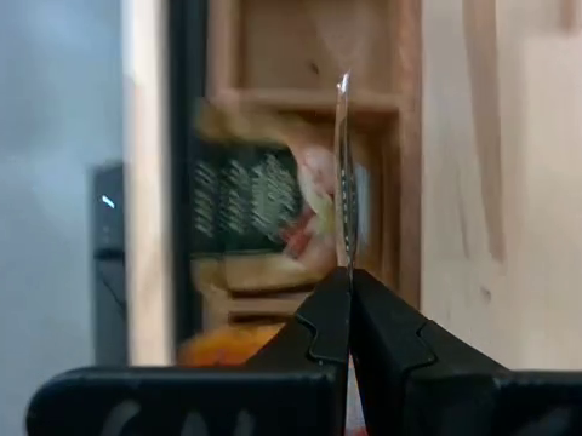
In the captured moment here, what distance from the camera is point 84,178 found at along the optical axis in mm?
1051

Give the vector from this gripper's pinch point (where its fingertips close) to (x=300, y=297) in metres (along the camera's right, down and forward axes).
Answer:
(-0.014, 0.010, 0.042)

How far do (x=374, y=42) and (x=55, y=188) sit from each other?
42.84 inches

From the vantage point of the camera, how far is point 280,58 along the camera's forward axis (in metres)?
0.184

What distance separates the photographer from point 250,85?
181mm

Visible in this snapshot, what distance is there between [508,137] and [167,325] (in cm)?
18.9

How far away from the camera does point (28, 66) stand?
1072 millimetres

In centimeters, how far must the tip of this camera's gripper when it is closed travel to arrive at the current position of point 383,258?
5.6

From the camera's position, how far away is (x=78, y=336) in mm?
1044

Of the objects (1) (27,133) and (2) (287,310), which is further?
(1) (27,133)

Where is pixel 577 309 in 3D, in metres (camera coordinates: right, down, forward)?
(0.142, 0.045, 0.183)

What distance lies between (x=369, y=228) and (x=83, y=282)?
106.1 centimetres

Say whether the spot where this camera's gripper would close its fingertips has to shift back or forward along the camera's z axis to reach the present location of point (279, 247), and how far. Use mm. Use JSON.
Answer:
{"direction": "forward", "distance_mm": 37}

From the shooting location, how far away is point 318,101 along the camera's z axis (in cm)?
14.6

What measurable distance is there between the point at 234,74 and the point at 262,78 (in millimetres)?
34

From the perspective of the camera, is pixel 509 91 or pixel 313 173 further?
pixel 509 91

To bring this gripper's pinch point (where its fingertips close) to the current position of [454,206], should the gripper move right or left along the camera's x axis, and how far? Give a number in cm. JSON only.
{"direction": "right", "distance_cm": 6.3}

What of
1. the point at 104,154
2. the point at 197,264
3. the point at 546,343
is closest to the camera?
the point at 197,264

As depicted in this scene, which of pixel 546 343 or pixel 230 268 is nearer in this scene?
pixel 230 268

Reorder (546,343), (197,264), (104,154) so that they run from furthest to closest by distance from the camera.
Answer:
(104,154) > (546,343) > (197,264)

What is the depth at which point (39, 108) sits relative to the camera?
1066mm

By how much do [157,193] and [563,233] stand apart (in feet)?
0.658

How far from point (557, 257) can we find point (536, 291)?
0.020 m

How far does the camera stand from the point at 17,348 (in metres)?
1.053

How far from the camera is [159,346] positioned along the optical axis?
19.2 centimetres

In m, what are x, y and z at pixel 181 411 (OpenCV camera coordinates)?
(-0.010, 0.017, 0.036)

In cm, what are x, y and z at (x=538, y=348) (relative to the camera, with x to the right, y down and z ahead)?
(12.3, 6.5, 18.4)
